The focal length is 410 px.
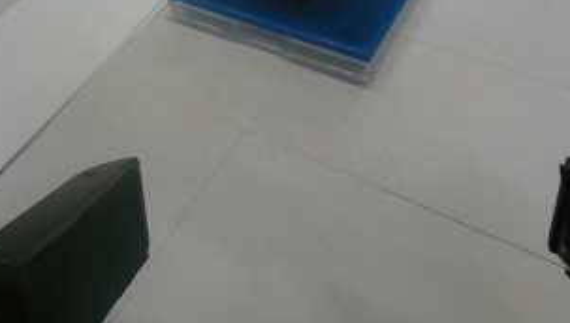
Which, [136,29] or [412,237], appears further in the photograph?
[136,29]

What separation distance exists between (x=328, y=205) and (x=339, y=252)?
22 mm

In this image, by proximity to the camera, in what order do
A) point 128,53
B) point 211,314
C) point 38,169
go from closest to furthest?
1. point 211,314
2. point 38,169
3. point 128,53

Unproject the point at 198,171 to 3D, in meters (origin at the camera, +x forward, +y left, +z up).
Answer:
(0.205, 0.042, -0.005)

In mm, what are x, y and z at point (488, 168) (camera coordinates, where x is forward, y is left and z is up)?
(182, -93, -3)

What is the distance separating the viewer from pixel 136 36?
0.259 metres

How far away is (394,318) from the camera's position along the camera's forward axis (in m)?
0.158

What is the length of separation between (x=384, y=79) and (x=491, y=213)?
86 mm

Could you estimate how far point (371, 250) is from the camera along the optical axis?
0.172 metres

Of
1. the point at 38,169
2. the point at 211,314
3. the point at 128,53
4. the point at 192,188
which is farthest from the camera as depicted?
the point at 128,53

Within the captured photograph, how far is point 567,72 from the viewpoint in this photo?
200 mm

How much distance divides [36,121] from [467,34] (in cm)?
24.8

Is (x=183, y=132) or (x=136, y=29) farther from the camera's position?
(x=136, y=29)

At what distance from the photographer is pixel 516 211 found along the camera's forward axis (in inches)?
6.71

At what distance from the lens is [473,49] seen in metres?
0.215

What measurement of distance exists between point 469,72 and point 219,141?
136 millimetres

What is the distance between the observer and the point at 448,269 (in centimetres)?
16.4

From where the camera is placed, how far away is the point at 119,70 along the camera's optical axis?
9.74 inches

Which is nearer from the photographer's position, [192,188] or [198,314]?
[198,314]

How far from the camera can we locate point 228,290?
0.174m

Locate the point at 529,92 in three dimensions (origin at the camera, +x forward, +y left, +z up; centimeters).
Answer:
(19.7, -12.4, 3.5)

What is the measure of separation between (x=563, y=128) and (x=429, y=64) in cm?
7.2

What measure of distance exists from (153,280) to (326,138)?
0.102 m
